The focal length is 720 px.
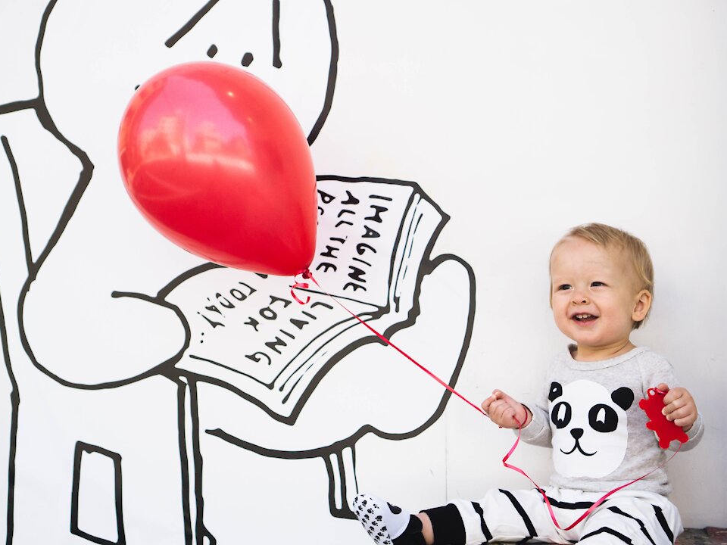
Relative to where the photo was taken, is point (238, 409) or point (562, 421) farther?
point (238, 409)

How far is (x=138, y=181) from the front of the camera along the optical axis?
49.7 inches

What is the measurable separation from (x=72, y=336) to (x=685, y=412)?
1.30 meters

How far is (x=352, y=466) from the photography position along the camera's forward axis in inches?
60.2

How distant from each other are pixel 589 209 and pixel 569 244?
0.15m

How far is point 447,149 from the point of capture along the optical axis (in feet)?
5.03

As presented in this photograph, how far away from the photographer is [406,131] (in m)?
1.55

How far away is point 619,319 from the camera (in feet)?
4.30

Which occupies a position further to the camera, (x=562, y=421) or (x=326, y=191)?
(x=326, y=191)

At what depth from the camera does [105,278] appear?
1.67 metres

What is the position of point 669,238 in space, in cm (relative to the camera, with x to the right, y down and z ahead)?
(61, -7, 142)

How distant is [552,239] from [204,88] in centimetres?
74

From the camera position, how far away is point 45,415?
5.52 feet

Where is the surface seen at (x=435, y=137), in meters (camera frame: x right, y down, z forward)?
(0.15, -0.29, 1.54)

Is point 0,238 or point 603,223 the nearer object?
point 603,223

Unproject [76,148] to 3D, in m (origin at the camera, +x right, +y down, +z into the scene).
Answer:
(-0.66, -0.29, 1.70)

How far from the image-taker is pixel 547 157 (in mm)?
1486

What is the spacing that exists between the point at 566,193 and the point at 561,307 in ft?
0.88

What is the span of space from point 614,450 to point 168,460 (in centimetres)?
94

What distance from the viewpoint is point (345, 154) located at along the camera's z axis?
157 centimetres

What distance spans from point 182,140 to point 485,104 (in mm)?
647
